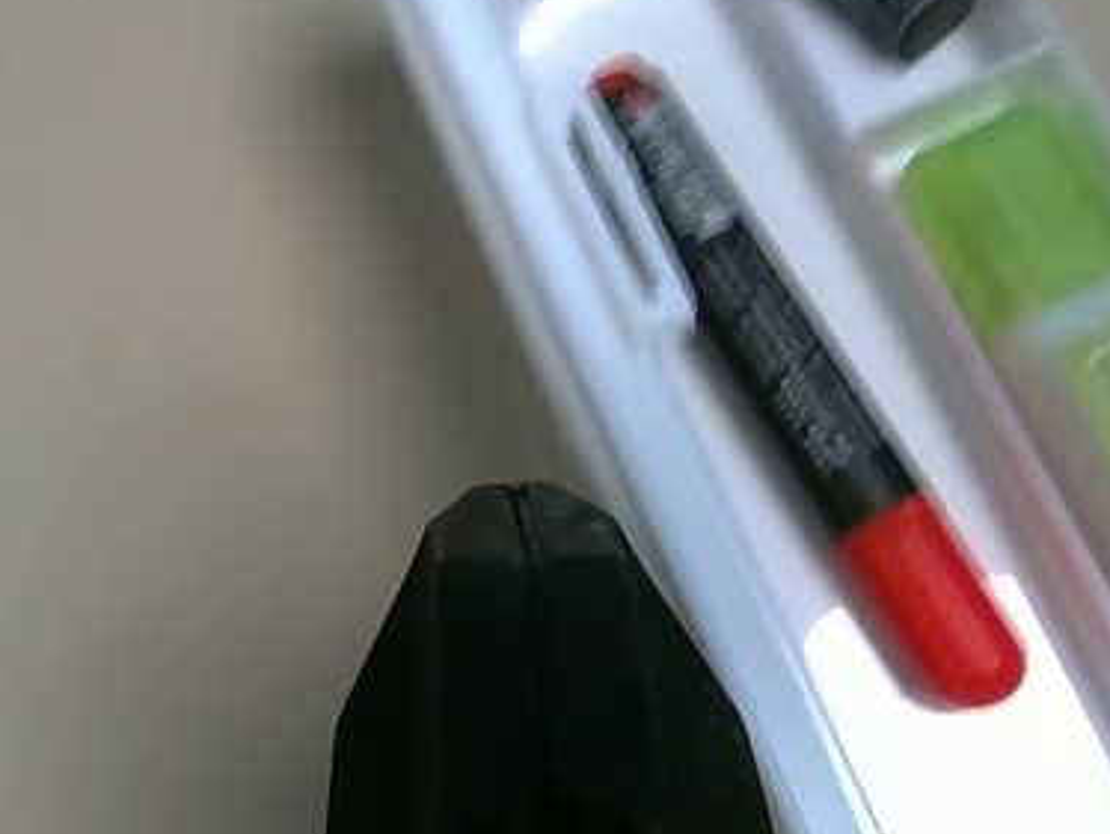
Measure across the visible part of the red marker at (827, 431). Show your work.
Actual span: about 12.8 cm
Edge pixels: (607, 70), (992, 701)
Apparent span = sqrt((992 - 607)^2 + (701 - 70)^2) = 739 px
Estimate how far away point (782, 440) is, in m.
0.195
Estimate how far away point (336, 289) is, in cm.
22.9
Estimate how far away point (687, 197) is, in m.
0.200
